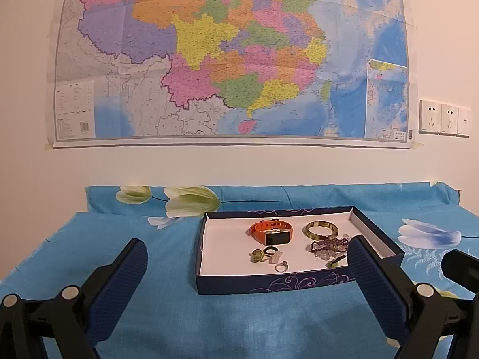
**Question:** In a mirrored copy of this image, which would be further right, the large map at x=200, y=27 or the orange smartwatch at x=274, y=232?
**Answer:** the large map

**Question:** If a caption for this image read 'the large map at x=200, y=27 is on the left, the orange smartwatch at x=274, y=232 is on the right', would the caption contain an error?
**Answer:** no

